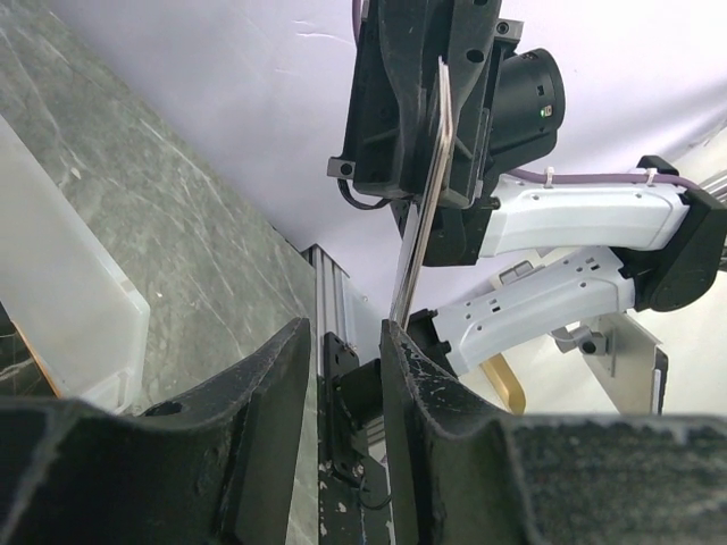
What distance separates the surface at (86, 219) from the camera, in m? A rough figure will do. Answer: 0.35 m
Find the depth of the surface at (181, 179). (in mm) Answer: 504 mm
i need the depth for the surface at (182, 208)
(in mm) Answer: 477 mm
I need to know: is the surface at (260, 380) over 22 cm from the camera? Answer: no
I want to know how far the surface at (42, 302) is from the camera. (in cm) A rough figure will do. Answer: 25 cm
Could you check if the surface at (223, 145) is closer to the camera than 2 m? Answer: yes
